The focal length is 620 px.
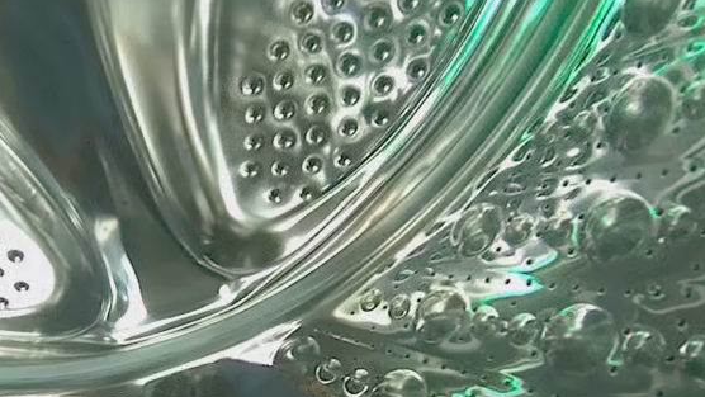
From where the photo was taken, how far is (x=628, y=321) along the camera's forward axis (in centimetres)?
22.2

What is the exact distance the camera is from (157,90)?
0.267m

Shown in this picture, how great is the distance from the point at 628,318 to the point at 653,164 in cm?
5.3

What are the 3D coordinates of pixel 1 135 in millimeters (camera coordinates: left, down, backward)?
(153, -31, -253)

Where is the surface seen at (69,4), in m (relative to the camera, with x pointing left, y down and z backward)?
(0.108, -0.077, -0.231)

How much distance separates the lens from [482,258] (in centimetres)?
28.4

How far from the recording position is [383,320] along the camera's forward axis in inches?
11.98

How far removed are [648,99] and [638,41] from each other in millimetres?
24

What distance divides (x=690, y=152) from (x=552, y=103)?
0.219 feet

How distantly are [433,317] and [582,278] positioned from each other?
0.212 ft

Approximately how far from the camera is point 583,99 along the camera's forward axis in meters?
0.271

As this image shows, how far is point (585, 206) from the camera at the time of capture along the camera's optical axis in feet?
0.835

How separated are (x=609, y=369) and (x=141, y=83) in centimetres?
20.4

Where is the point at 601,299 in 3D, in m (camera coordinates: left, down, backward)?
(-0.081, 0.035, -0.233)

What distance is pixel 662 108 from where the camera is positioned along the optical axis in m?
0.240

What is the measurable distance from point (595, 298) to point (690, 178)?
46 mm

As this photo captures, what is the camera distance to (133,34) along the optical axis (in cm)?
24.9

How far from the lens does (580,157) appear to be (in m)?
0.263
